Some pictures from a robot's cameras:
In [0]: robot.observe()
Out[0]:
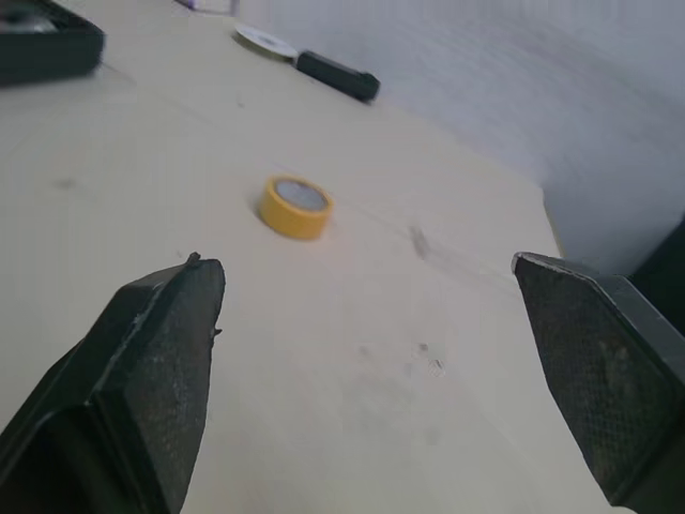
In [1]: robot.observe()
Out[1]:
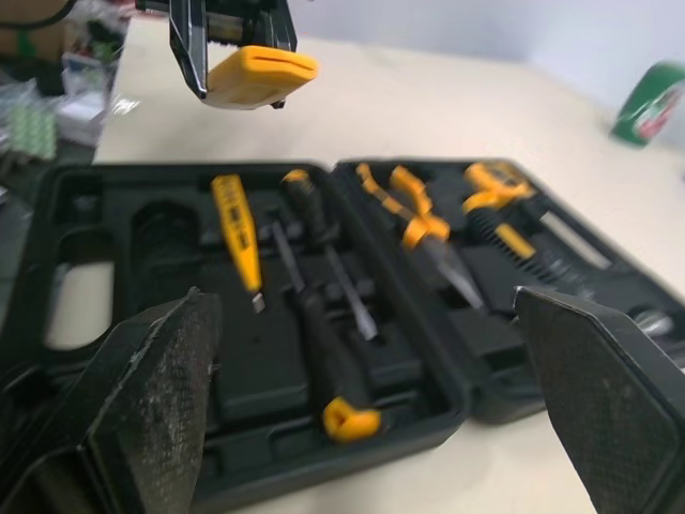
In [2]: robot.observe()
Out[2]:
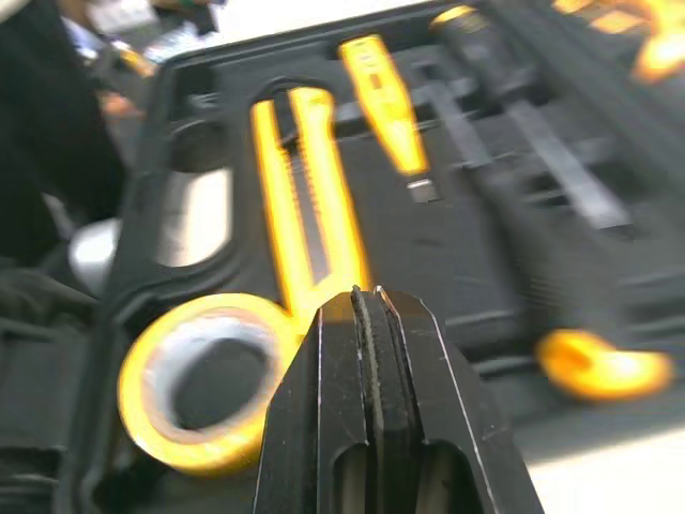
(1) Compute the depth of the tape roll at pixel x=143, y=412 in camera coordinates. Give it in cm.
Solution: About 10.4 cm.
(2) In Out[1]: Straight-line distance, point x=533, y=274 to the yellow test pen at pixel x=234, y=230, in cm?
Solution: About 19.3 cm.
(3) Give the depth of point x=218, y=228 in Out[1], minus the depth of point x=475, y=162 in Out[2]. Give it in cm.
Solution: 9.9 cm.
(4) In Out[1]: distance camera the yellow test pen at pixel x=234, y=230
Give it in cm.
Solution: About 25.6 cm.
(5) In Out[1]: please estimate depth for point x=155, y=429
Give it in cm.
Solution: About 6.3 cm.
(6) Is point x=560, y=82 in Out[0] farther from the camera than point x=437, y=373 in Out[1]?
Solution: Yes.
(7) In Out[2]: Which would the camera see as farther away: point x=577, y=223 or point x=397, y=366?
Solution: Point x=577, y=223.
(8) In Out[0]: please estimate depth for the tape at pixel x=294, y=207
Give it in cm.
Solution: About 26.3 cm.
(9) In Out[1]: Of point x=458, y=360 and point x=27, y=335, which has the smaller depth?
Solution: Point x=27, y=335.
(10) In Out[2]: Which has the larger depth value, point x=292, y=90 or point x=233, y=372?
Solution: Point x=292, y=90.
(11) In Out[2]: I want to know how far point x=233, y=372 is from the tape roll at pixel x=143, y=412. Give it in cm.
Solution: About 2.4 cm.
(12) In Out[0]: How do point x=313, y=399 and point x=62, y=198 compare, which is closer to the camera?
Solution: Point x=313, y=399.
